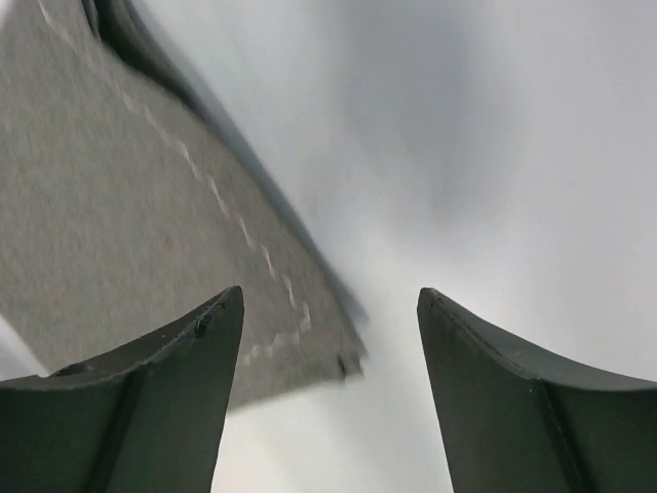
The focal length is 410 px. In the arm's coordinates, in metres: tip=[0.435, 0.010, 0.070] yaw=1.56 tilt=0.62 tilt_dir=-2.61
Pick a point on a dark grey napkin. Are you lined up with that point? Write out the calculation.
Dark grey napkin: pixel (133, 218)
Where the gripper would land if it went straight down: (372, 230)
Gap right in the image ≈ -0.146 m
Gap up in the image ≈ -0.006 m (as if seen from straight overhead; perspective puts the point's pixel above the landing spot)
Image right, in the arm's axes = (cos(yaw), sin(yaw)) = (cos(1.56), sin(1.56)) = (0.011, 1.000)
Image up, in the arm's axes = (-sin(yaw), cos(yaw)) = (-1.000, 0.011)
Move = gap right × image right + gap up × image up = -0.146 × (0.011, 1.000) + (-0.006) × (-1.000, 0.011) = (0.004, -0.146) m
New position = tip + move = (0.435, 0.010) + (0.004, -0.146) = (0.439, -0.136) m
Distance to move = √(0.004² + (-0.146)²) = 0.146 m
Lined up (within 0.02 m)? 0.146 ≥ 0.02, so no
